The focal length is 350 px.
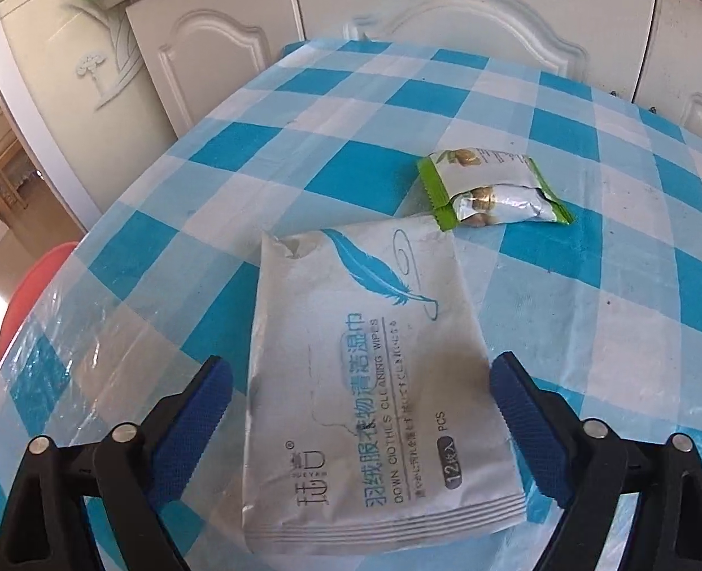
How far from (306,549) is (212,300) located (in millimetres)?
121

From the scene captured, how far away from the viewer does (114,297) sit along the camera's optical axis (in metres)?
0.172

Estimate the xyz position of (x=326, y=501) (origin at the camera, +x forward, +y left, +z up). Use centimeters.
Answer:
(10.0, 0.9, -7.2)

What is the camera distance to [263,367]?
124 mm

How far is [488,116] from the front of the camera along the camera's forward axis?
8.97 inches

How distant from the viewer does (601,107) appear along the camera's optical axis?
23.4cm

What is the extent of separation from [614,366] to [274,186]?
0.688 ft

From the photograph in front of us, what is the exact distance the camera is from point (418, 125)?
22.6 cm

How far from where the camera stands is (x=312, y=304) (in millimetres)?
131

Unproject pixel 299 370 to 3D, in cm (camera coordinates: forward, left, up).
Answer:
(12.2, 1.8, -3.0)

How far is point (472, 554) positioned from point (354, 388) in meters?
0.079

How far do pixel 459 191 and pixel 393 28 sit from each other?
303 millimetres

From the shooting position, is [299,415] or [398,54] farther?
[398,54]

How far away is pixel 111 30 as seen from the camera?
17.79 inches

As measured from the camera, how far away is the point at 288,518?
3.84 inches

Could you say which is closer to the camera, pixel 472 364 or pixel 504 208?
pixel 472 364

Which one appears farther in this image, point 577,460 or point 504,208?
point 504,208
